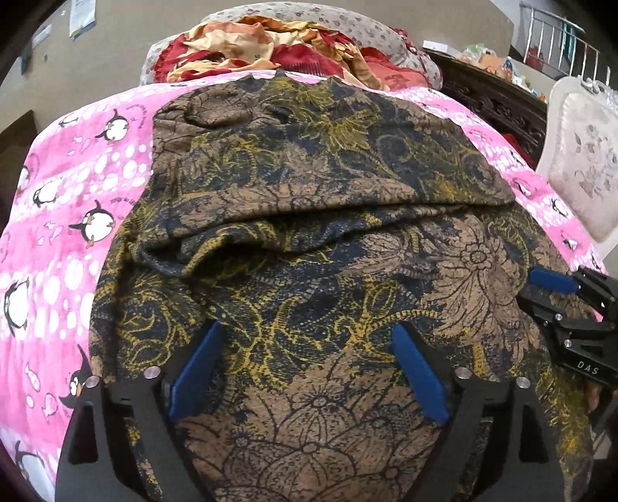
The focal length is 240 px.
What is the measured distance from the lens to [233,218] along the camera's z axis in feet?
0.407

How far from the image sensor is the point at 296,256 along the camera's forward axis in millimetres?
128

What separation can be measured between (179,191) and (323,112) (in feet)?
0.570

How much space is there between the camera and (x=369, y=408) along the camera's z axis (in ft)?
0.297

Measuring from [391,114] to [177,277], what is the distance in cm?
29.3

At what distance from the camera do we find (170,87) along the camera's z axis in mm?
200

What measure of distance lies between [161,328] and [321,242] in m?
0.100

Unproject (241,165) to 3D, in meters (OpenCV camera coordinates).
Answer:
(-0.053, -0.071, 0.167)

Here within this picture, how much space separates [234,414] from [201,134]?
0.710 feet

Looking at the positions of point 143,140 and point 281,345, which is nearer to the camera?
point 281,345

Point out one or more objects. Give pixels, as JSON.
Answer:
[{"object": "pale upholstered chair", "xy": [583, 170]}, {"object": "pink penguin blanket", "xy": [70, 216]}]

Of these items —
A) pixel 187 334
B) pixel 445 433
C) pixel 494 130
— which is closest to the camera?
pixel 445 433

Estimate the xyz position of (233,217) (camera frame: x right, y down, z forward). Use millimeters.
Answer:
(-42, -22, 124)

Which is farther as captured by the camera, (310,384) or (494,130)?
(494,130)

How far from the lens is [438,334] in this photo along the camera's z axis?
10.4 centimetres

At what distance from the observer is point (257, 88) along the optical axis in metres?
0.214

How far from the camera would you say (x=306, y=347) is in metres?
0.108

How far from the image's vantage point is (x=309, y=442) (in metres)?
0.082
